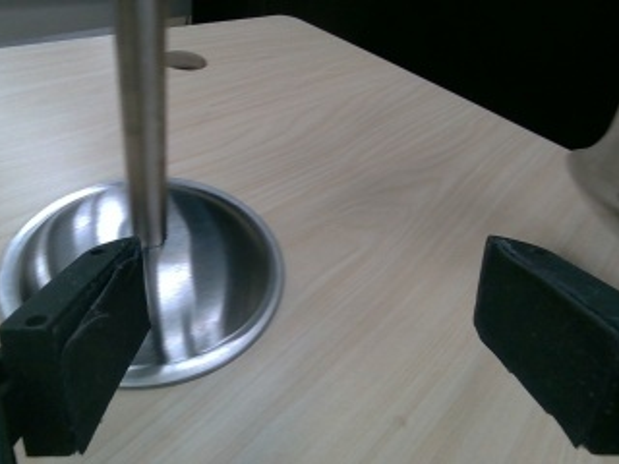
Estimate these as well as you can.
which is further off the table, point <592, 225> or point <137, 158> Point <137, 158> is higher.
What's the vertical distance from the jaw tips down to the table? The tips are 10.3 centimeters up.
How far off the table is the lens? It's 18.3 centimeters up.
